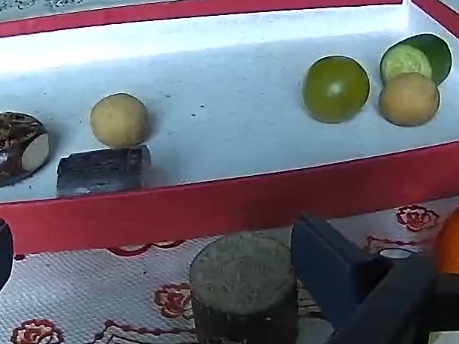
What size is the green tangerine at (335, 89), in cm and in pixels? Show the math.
Actual size ≈ 3.4 cm
Edges: (335, 55), (335, 123)
Apparent size = 123 - 55 = 68 px
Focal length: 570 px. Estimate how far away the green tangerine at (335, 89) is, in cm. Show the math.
Depth = focal length · actual size / apparent size = 570 · 3.4 / 68 = 28.5 cm
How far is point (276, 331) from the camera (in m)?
0.151
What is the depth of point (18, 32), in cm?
36.7
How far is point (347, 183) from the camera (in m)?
0.206
